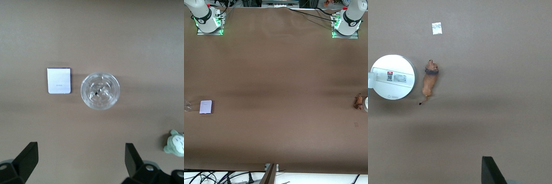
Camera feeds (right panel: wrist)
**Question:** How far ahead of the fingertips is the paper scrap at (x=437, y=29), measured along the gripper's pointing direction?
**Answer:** around 39.1 centimeters

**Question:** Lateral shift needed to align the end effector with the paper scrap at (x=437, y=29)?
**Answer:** right: 1.4 centimeters

